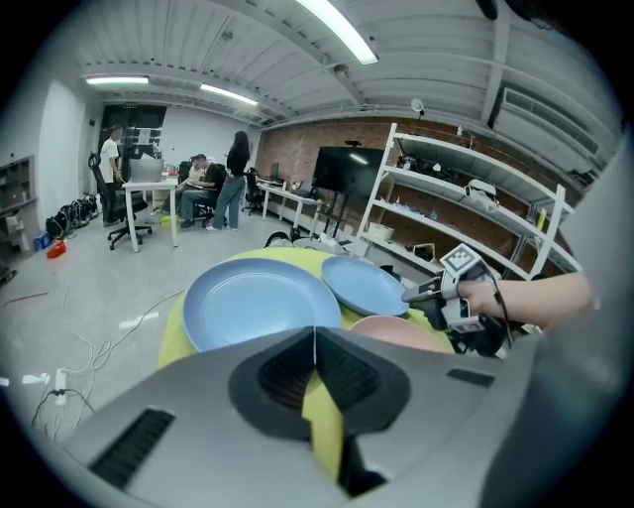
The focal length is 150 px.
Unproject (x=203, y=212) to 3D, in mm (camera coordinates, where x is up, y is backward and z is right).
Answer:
(730, -2262, -1975)

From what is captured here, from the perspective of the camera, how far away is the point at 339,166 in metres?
2.058

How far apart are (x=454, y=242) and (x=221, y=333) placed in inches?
94.75

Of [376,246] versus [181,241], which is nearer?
[181,241]

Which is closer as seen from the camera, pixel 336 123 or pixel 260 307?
pixel 260 307

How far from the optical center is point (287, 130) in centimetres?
328.6

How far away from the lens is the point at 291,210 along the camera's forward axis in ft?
11.168

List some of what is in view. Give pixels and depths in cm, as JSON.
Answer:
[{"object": "pink plate", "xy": [401, 332], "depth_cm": 25.0}]

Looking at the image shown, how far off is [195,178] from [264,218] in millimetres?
1629

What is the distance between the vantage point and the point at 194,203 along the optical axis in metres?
1.962

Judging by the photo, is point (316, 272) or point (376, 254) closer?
point (316, 272)

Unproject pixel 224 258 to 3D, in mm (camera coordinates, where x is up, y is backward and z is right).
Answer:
(-53, -1544, -1019)

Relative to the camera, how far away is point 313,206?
9.846 ft

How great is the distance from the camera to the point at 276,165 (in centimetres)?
311.6

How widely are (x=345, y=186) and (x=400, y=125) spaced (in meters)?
1.384

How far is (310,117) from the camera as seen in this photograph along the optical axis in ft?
8.581

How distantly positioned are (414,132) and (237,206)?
2987mm

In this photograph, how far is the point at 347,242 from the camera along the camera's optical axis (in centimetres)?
178.7
